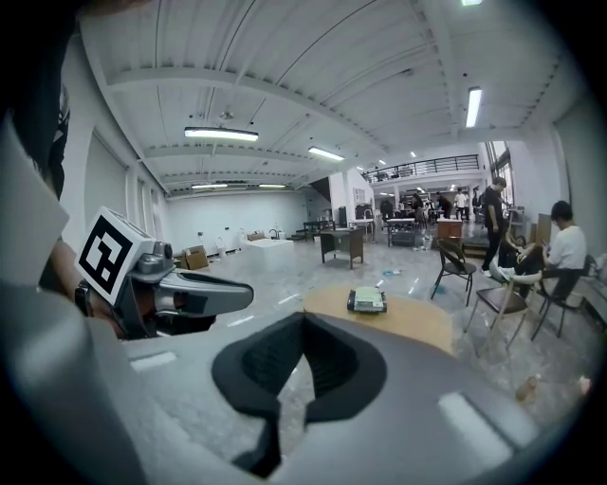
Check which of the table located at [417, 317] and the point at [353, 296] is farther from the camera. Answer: The point at [353, 296]
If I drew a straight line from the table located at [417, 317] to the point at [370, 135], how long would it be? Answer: Approx. 3.81 m
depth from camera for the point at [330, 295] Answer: Approx. 1.10 m
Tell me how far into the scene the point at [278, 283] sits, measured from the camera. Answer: Approx. 2.47 m
